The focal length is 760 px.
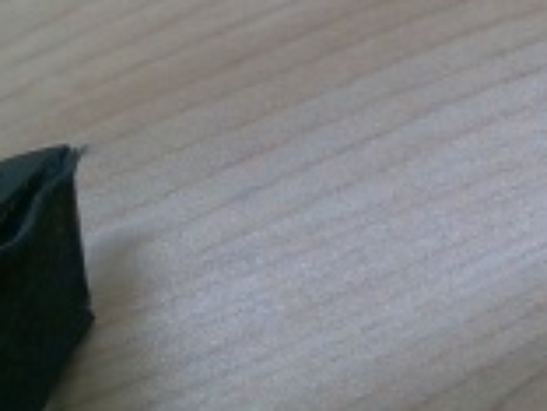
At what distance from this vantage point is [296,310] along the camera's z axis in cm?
10.2

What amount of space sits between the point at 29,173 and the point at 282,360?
0.039 metres

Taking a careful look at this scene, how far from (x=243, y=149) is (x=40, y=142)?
0.099 ft

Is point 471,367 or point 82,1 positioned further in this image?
point 82,1

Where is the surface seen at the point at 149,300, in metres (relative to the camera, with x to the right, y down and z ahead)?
(-0.016, 0.013, 0.105)

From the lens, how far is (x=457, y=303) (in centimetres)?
10.0

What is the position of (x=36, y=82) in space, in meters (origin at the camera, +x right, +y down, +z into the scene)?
(-0.036, -0.019, 0.120)

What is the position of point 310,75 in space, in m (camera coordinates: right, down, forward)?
(0.006, -0.020, 0.116)

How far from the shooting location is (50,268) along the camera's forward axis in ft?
0.275

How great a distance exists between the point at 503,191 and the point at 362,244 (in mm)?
22

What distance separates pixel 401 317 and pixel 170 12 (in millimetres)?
61

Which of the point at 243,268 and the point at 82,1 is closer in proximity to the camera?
the point at 243,268

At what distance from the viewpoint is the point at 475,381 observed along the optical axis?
96 millimetres

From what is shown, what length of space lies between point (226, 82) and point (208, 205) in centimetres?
2.0

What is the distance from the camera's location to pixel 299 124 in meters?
0.113

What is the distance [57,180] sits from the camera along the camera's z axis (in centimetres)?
8.6

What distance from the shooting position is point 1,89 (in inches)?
4.71

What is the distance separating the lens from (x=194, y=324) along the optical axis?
4.04 inches

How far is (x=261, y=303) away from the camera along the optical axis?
0.103 metres

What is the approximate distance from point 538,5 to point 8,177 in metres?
0.084
